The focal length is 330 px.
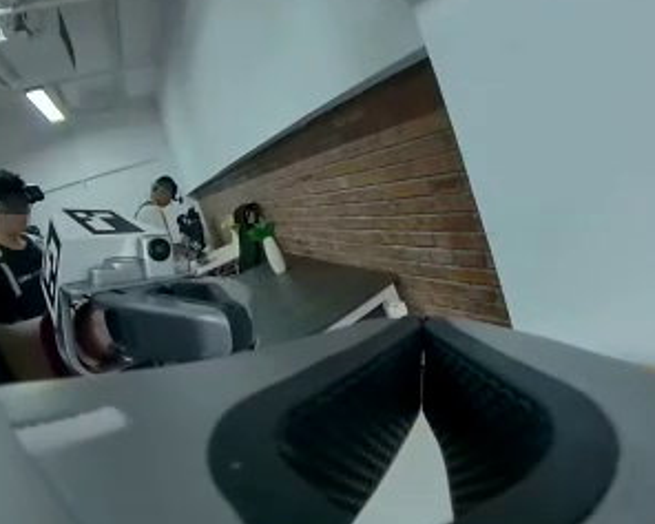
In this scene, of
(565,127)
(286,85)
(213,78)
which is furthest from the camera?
(213,78)

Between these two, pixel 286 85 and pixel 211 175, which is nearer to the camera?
pixel 286 85

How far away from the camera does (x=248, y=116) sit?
1.320 meters

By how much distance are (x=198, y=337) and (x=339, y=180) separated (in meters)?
1.098

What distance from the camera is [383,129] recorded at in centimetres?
88.4

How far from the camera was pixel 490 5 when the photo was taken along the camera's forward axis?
1.053ft

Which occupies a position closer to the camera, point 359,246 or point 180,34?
point 359,246

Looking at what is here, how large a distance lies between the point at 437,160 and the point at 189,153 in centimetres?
254.1

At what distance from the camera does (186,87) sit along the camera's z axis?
2101 mm

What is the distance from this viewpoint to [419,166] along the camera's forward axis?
2.783 ft

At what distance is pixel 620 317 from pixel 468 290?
0.545 metres

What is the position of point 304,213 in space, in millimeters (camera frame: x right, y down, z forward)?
(-113, -225, 1625)

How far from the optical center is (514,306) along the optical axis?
1.937ft

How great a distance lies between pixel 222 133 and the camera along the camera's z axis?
1.741m

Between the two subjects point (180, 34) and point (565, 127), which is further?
point (180, 34)

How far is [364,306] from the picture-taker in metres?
1.179

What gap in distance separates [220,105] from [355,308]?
1198 mm

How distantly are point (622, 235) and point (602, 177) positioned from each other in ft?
0.292

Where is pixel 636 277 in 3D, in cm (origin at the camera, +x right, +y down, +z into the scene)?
(41.4, 5.3, 34.8)

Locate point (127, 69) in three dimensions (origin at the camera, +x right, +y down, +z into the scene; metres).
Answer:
(-2.228, -1.798, 3.099)

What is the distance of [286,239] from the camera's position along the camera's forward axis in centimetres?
200.5

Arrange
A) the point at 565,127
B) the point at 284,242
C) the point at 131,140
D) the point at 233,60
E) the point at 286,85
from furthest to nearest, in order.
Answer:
1. the point at 131,140
2. the point at 284,242
3. the point at 233,60
4. the point at 286,85
5. the point at 565,127

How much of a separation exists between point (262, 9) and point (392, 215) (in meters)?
0.807
